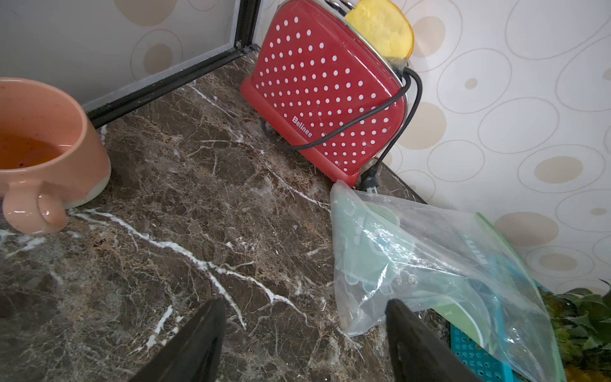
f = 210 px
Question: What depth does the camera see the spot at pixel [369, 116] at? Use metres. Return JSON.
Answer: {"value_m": 0.296}

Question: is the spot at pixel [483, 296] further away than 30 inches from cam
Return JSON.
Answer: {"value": false}

